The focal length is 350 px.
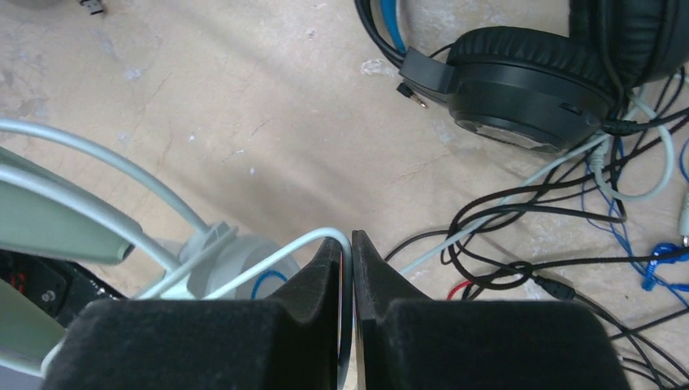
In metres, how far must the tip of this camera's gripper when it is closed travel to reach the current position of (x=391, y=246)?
0.189

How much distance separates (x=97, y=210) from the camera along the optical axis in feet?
0.471

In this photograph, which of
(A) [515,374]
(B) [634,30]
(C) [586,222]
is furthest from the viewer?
(C) [586,222]

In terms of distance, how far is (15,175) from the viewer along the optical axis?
0.441 feet

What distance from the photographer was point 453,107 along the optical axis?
0.752 feet

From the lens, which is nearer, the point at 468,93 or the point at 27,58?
the point at 468,93

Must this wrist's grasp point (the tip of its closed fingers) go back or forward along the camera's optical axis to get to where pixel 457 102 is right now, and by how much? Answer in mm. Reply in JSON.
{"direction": "forward", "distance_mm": 72}

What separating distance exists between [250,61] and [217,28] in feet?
0.141

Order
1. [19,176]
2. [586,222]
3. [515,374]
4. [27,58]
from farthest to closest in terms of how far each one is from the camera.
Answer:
1. [27,58]
2. [586,222]
3. [19,176]
4. [515,374]

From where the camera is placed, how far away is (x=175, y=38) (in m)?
0.331

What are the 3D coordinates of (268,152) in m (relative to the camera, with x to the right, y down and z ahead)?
(-0.079, -0.046, 0.338)

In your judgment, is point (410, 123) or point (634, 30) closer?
point (634, 30)

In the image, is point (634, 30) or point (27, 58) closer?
point (634, 30)

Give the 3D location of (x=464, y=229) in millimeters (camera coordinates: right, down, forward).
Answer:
(100, 25, 312)

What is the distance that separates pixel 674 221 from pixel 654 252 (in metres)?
0.028

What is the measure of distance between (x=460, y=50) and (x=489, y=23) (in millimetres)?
75

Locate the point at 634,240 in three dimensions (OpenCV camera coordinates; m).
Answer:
(0.229, 0.032, 0.282)

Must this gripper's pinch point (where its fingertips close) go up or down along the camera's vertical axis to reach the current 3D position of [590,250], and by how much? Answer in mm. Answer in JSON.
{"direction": "down", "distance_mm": 27}

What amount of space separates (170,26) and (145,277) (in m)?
0.277

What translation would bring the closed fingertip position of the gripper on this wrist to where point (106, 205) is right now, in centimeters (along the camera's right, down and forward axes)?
(-10.2, -1.3, -0.2)

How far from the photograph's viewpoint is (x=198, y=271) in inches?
6.56

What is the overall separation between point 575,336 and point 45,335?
29.6cm

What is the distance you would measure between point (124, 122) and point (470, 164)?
350 millimetres

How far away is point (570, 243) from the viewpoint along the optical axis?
29.5 centimetres

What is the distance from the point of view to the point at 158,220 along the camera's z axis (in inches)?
15.24

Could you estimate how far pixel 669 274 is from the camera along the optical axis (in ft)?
0.924

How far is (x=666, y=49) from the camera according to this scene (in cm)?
17.8
